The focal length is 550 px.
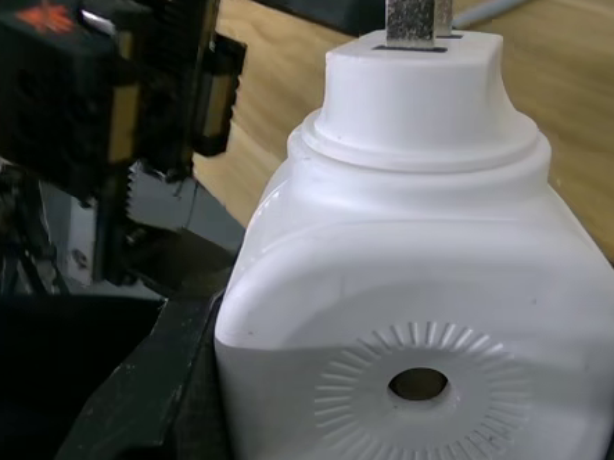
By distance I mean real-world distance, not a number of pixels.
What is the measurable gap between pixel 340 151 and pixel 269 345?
2.6 cm

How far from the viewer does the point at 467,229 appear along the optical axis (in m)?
0.06

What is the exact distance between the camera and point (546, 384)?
69 mm

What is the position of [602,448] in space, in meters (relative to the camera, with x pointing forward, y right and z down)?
(0.074, 0.042, 0.031)

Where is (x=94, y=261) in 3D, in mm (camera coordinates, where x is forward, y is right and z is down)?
(157, -59, 9)

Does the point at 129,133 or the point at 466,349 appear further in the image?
the point at 129,133

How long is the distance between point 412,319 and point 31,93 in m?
0.10

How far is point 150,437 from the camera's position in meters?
0.06

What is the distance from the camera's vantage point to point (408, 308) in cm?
6.6

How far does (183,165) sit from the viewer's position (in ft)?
0.49

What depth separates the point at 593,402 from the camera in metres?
0.07

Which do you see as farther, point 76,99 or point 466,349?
point 76,99

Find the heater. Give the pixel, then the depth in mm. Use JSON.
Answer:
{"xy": [416, 351], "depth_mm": 69}

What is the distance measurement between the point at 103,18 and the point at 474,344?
0.10 meters

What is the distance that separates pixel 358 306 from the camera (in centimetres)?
6.7

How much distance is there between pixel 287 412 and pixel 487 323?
0.03 meters

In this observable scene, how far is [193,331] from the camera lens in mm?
74
